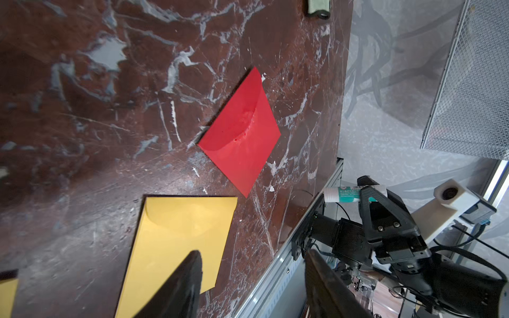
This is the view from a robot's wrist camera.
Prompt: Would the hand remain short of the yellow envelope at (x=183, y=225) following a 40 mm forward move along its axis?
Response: yes

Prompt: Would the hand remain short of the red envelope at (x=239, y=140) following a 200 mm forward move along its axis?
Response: no

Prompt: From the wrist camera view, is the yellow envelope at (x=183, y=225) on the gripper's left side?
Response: yes

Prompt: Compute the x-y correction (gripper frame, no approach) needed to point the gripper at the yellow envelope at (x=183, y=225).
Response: left by 66 mm; down by 42 mm

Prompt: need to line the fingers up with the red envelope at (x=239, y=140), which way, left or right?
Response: left

